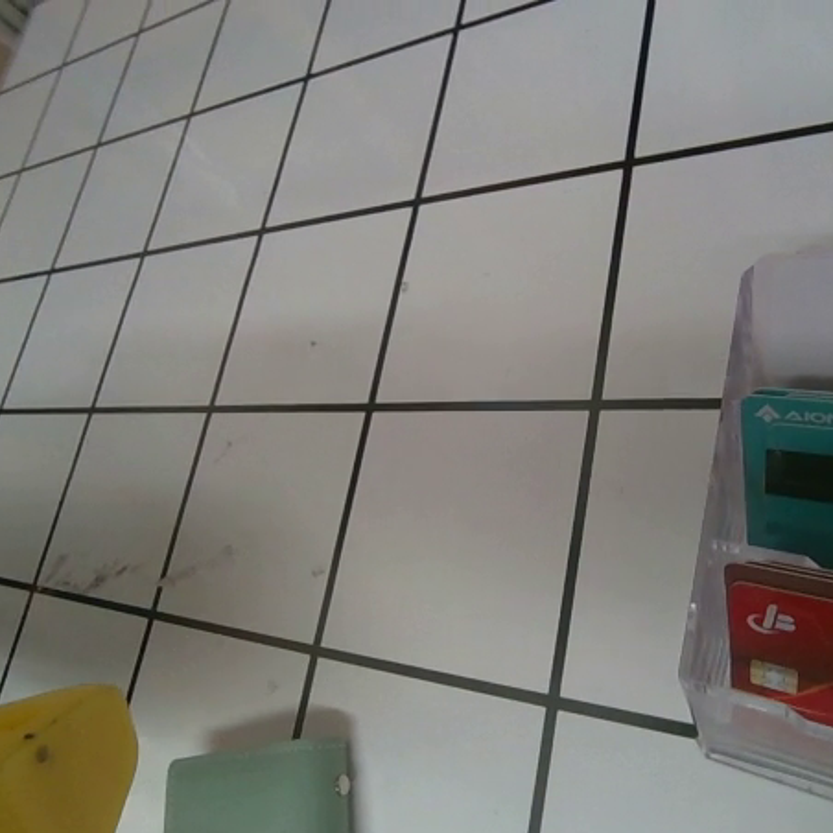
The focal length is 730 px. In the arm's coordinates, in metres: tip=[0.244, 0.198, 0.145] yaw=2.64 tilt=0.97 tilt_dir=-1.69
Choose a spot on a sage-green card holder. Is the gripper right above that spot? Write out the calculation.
Sage-green card holder: pixel (257, 815)
Where the gripper would land: (717, 741)
Error right in the image ≈ -0.152 m
Error up in the image ≈ -0.021 m
Image right, in the arm's axes = (cos(yaw), sin(yaw)) = (cos(2.64), sin(2.64)) = (-0.877, 0.481)
Image up, in the arm's axes = (-sin(yaw), cos(yaw)) = (-0.481, -0.877)
Move = error right × image right + error up × image up = -0.152 × (-0.877, 0.481) + (-0.021) × (-0.481, -0.877) = (0.143, -0.055) m
New position = tip + move = (0.244, 0.198) + (0.143, -0.055) = (0.387, 0.143) m
Distance to move = √(0.143² + (-0.055)²) = 0.153 m
Lined up (within 0.02 m)? 0.153 ≥ 0.02, so no
